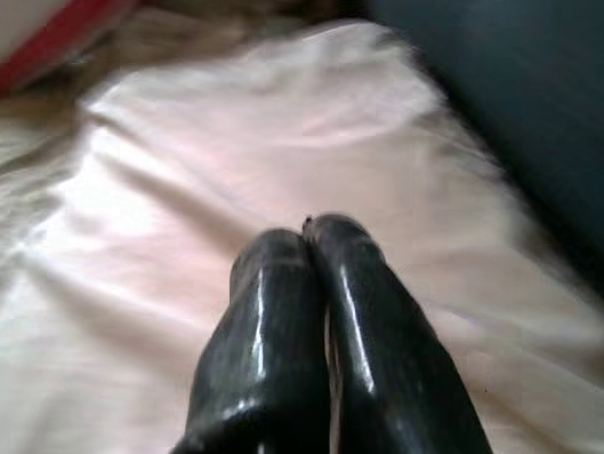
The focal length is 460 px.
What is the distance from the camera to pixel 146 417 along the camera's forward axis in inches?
7.72

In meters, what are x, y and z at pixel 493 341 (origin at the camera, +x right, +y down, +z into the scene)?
(0.074, 0.044, 0.176)

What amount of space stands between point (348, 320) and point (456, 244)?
17.7 centimetres

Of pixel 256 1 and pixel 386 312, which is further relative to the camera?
pixel 256 1

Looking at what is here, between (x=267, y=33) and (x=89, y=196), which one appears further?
(x=267, y=33)

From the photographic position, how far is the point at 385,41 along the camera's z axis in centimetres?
43.0

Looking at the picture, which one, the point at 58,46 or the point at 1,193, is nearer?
the point at 1,193

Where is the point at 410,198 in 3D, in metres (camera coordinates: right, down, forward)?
(0.063, -0.017, 0.265)

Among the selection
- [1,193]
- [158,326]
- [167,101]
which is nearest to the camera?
[158,326]

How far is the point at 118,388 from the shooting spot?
0.693ft

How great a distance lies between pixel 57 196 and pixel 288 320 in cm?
36.9

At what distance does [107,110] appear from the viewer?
46.8 centimetres

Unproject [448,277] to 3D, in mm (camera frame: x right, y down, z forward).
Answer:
(67, 23, 211)

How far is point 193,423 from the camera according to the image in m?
0.062

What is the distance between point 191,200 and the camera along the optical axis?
31.5cm

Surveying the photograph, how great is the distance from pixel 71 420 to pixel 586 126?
1.181ft

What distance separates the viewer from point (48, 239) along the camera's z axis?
32.2 cm

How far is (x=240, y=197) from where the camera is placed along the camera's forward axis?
0.303 meters

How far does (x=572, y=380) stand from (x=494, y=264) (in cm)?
6.4

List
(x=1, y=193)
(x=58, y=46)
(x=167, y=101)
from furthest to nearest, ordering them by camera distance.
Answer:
1. (x=58, y=46)
2. (x=1, y=193)
3. (x=167, y=101)

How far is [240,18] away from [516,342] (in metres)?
0.691

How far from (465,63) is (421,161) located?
21.2cm

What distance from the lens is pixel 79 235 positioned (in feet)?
1.037
